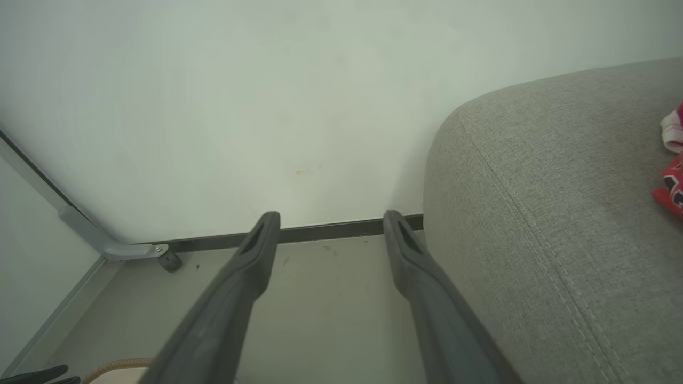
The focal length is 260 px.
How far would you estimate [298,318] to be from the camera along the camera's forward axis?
0.533 metres

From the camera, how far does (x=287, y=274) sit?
622mm

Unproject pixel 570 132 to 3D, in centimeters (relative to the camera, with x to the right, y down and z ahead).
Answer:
(18.8, -6.5, 21.1)

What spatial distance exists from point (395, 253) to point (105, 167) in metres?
0.768

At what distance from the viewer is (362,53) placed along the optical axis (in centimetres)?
39.2

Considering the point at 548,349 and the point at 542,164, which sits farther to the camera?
the point at 542,164

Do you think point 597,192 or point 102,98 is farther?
point 102,98

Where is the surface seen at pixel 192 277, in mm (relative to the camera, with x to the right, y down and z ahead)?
(-399, 177, 683)

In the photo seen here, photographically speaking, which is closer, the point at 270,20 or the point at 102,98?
the point at 270,20

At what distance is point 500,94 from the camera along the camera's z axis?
0.317 metres

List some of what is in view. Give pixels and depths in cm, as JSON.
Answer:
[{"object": "pale wall", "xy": [267, 106], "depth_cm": 46.1}]

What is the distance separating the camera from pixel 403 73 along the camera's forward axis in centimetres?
40.5

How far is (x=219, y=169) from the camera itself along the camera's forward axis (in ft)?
1.849

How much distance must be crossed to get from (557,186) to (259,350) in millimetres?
533

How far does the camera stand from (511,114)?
0.875ft

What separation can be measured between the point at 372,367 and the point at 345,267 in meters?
0.217

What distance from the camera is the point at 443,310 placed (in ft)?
0.218

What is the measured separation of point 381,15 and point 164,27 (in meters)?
0.333
